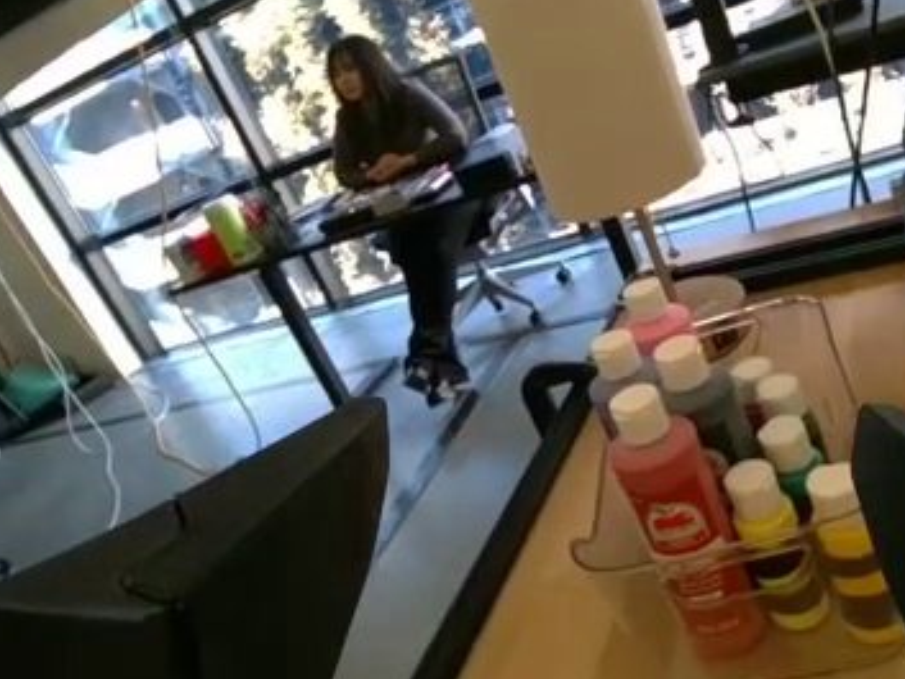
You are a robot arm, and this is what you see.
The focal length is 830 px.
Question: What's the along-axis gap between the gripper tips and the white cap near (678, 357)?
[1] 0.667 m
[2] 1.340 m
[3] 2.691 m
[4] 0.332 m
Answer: [4]

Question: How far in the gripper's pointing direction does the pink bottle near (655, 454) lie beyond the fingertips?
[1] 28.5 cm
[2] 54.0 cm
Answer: [1]

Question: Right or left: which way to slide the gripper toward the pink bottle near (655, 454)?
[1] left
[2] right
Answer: [2]

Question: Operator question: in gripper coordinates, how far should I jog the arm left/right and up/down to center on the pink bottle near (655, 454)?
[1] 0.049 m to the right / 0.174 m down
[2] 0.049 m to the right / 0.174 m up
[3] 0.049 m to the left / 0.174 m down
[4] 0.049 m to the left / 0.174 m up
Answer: [1]

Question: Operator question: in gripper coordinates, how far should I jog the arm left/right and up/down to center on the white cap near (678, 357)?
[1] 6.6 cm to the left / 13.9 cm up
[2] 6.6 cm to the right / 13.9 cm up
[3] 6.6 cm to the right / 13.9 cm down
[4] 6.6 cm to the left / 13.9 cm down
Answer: [3]

